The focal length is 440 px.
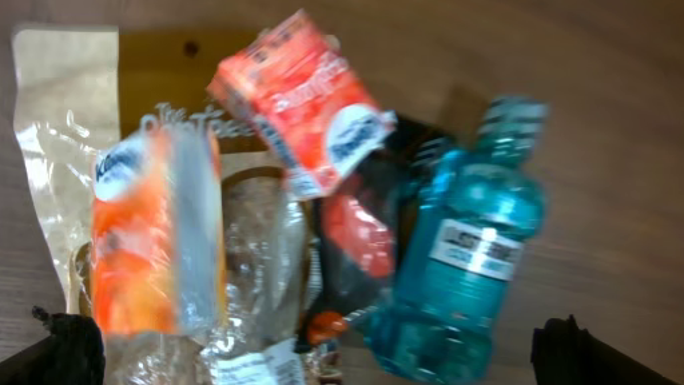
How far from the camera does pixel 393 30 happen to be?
0.830ft

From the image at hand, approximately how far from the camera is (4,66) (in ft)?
0.638

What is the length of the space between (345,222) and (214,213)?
0.079 m

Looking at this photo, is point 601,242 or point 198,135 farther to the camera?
point 601,242

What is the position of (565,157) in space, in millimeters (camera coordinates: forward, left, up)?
(305, -154, 24)

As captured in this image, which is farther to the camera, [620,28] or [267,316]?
[620,28]

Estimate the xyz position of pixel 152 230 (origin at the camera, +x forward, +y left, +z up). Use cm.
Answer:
(16.7, 7.5, -1.5)

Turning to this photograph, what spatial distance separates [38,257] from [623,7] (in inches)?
15.42

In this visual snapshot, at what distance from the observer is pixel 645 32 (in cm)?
31.2

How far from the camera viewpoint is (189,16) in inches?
8.53

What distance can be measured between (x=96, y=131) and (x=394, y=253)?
15.9 centimetres

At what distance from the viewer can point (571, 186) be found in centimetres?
31.0

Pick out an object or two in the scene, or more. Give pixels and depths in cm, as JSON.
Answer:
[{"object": "crinkled bag", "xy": [51, 137], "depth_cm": 19.2}]

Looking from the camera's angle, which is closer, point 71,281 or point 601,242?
point 71,281

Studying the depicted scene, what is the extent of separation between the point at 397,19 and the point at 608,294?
259 millimetres

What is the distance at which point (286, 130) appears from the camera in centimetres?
18.6

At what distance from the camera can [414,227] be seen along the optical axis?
252 mm

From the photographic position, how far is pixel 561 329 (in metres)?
0.088
